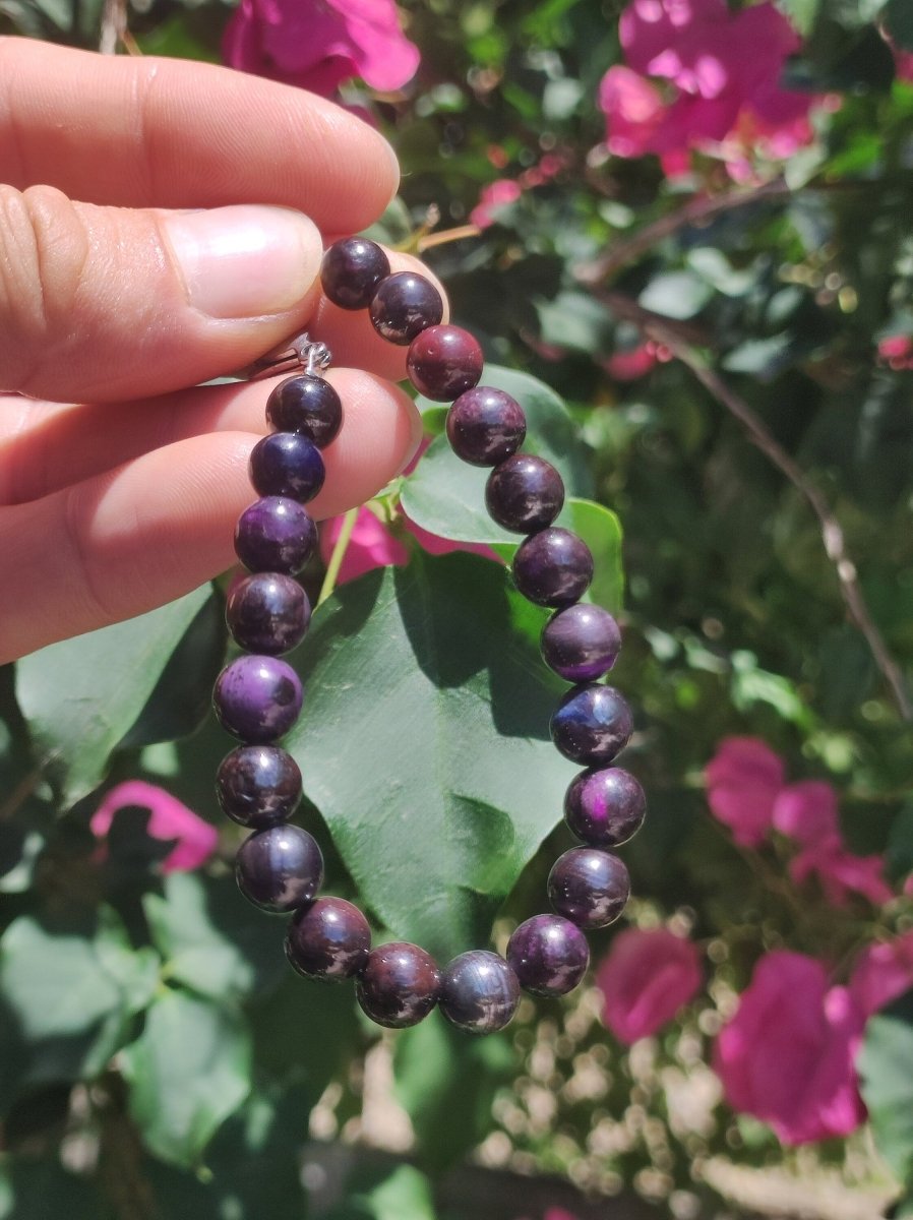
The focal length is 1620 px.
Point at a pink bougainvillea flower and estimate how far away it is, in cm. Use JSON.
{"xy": [792, 1050], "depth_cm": 25.2}
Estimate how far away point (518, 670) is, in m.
0.169
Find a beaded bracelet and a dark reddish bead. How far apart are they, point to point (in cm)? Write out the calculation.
Beaded bracelet: pixel (281, 694), depth ≈ 15.6 cm
Dark reddish bead: pixel (280, 867), depth ≈ 15.6 cm
Gap in the image plane ≈ 1.7 cm
Depth gap = 15.6 − 15.6 = 0.0 cm
Distance = √(gap in the image plane² + depth gap²) = √(1.7² + 0.0²) = 1.7 cm
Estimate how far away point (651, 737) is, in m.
0.268
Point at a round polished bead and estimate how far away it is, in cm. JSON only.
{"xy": [257, 697], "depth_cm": 15.6}
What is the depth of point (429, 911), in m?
0.161
